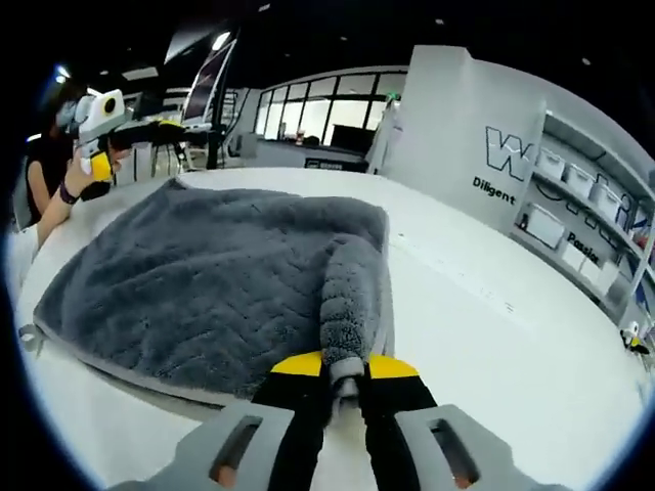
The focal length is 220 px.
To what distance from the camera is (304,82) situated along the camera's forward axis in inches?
152.97

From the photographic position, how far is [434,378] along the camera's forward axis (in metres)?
0.123

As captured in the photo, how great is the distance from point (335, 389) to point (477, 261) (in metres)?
0.355

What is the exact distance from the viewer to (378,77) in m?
2.833

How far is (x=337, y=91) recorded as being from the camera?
3462 millimetres

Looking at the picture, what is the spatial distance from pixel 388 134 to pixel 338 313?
101.79 inches

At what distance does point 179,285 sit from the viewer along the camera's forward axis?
124 mm

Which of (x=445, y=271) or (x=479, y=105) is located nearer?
(x=445, y=271)

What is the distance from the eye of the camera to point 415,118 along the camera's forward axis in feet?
6.946

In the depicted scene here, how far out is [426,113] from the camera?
201.7cm

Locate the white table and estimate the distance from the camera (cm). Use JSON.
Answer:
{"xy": [492, 337], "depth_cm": 16.9}

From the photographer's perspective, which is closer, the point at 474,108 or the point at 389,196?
the point at 389,196

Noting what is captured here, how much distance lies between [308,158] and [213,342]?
7.243 ft

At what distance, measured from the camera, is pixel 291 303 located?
0.445 feet

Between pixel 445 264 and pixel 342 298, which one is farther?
pixel 445 264

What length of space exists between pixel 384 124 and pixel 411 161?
22.14 inches

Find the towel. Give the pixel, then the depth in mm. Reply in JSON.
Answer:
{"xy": [204, 286], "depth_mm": 131}

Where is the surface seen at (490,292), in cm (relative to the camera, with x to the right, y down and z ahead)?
(20.9, 4.9, 24.6)

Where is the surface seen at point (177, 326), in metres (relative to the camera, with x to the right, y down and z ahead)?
(-0.102, 0.044, 0.102)
